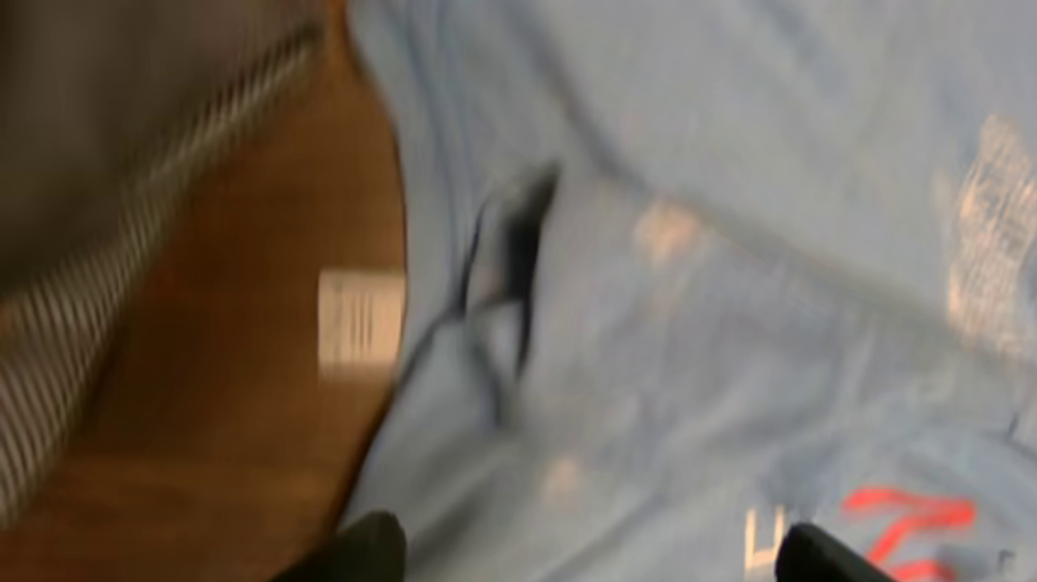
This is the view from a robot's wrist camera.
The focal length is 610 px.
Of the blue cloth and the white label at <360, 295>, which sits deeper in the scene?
The farther one is the blue cloth.
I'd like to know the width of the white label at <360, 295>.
roughly 0.023 m
